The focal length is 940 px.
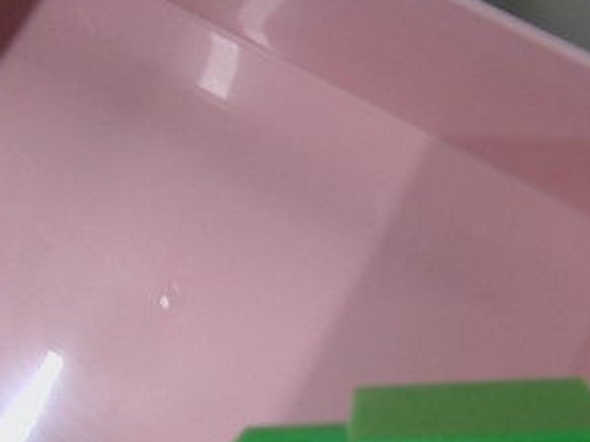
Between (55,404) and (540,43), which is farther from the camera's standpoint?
(55,404)

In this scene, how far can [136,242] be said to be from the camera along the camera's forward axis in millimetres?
386

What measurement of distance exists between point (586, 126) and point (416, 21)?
6.6cm

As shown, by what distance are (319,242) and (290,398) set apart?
63 millimetres

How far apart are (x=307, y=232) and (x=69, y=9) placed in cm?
14.5

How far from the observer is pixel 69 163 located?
39.8 cm

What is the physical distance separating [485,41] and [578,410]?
189 millimetres

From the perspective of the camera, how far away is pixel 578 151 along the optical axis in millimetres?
327

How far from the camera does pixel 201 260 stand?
38.1 centimetres

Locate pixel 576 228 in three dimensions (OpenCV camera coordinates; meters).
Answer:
(0.111, 0.003, 0.366)

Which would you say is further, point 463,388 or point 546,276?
point 546,276

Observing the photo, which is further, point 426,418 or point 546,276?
point 546,276

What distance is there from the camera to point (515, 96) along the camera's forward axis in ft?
1.047

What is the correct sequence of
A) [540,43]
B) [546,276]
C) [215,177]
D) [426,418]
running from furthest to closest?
[215,177], [546,276], [540,43], [426,418]

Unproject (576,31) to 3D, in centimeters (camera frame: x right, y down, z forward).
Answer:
(11.7, -7.9, 39.2)

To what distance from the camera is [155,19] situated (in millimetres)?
412

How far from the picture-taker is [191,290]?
0.378m

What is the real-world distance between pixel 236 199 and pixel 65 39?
0.105 meters

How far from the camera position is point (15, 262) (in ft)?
1.280

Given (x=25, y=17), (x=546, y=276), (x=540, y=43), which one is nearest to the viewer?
(x=540, y=43)

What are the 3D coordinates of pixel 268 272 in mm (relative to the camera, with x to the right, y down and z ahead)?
(-10, 21, 376)

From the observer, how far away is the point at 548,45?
0.930 feet

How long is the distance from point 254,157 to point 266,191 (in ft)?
0.052
